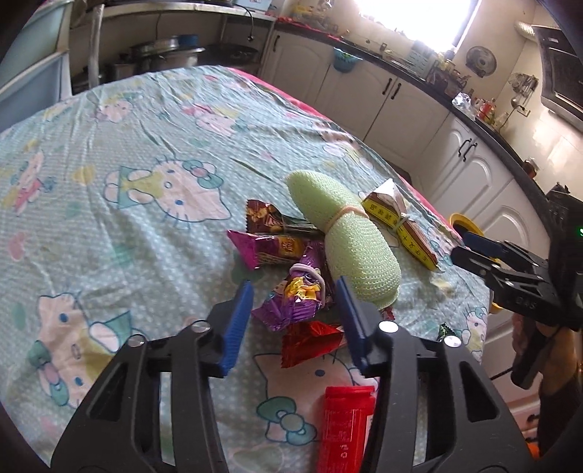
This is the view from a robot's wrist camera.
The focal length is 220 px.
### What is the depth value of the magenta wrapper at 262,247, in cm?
15.1 cm

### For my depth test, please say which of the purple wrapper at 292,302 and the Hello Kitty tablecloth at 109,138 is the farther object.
the Hello Kitty tablecloth

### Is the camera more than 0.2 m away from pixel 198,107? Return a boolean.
true

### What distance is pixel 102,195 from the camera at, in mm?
152 mm

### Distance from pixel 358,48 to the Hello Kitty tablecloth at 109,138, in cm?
145.8 cm

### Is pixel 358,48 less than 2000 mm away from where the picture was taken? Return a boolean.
true

